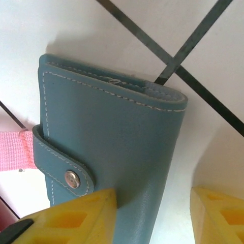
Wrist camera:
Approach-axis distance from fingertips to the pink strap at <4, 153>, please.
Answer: 4.0 centimeters
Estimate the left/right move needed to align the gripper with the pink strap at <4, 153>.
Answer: left: 9.7 centimeters
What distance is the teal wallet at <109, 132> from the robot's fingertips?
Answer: 3.8 centimeters
